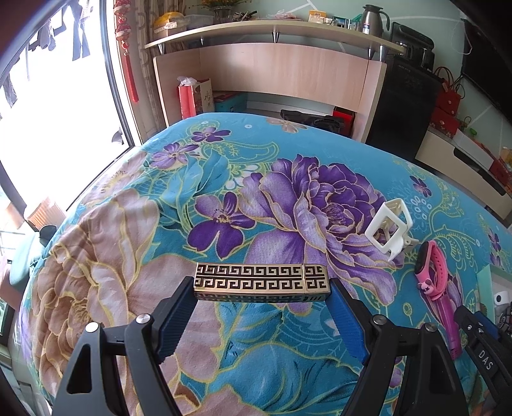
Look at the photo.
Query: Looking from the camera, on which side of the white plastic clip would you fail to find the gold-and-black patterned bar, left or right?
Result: right
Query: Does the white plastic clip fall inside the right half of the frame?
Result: yes
